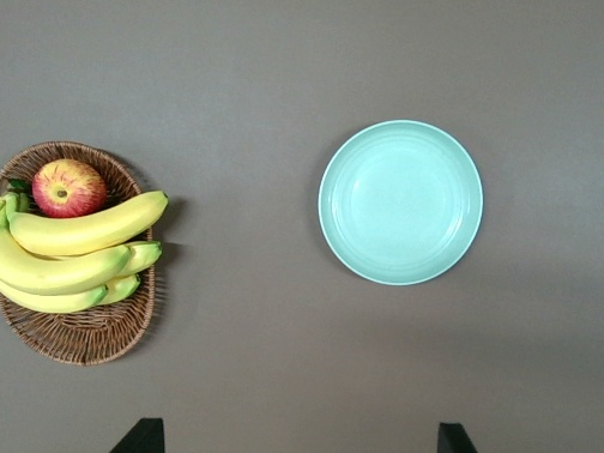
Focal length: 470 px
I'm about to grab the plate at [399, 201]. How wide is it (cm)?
20.0 cm

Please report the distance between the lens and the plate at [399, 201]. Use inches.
23.0 in

